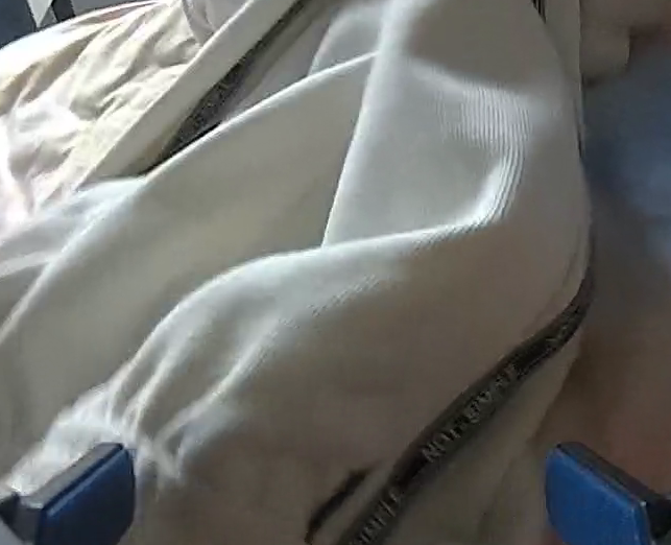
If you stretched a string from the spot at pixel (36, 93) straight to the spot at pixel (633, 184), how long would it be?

The spot at pixel (36, 93) and the spot at pixel (633, 184) are 20.4 inches apart.

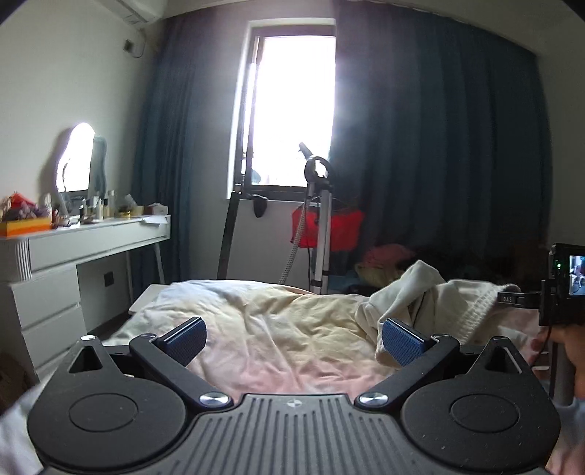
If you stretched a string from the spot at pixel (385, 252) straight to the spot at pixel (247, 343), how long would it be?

The spot at pixel (385, 252) and the spot at pixel (247, 343) are 45.5 inches apart.

